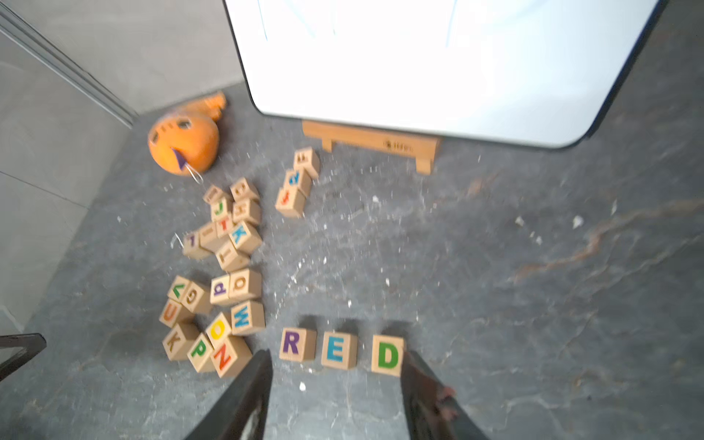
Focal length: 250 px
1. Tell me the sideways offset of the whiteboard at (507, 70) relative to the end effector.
147mm right
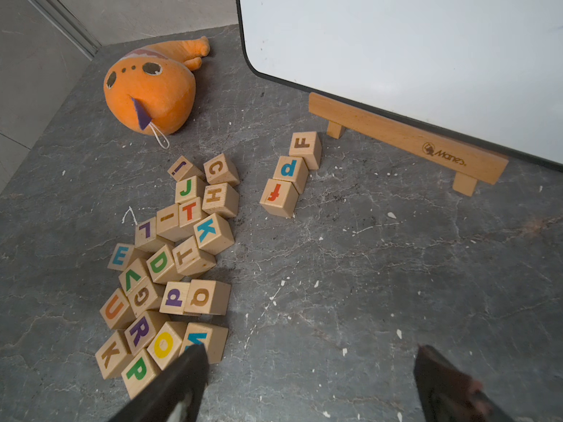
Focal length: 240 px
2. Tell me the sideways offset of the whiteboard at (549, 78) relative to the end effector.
154mm right
